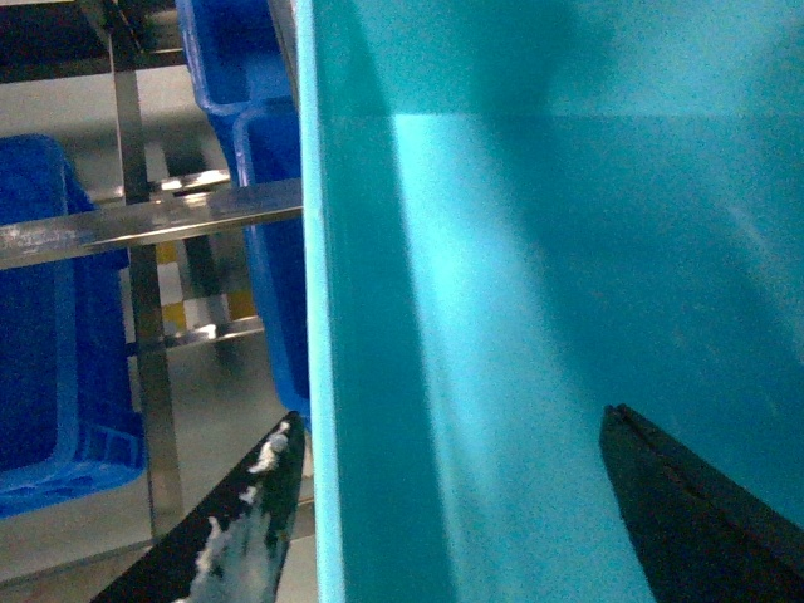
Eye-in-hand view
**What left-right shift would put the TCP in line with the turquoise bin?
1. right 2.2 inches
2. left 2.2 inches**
1

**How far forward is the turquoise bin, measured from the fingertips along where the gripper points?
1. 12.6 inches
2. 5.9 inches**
2

